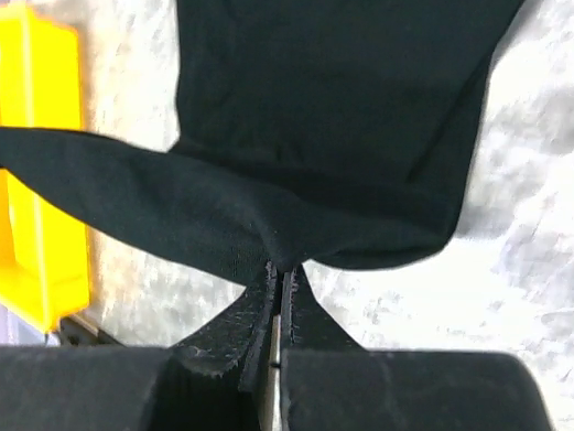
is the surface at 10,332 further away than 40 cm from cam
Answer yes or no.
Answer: Yes
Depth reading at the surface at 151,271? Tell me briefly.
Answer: 48.7 cm, roughly.
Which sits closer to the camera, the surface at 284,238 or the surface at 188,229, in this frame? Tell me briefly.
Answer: The surface at 284,238.
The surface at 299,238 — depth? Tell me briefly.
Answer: Approximately 14.8 cm.
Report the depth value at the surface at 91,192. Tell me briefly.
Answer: Roughly 23.1 cm from the viewpoint.
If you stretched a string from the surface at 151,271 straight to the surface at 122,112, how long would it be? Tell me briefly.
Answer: They're about 17.6 cm apart.
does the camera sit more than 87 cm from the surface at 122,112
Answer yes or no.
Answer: No
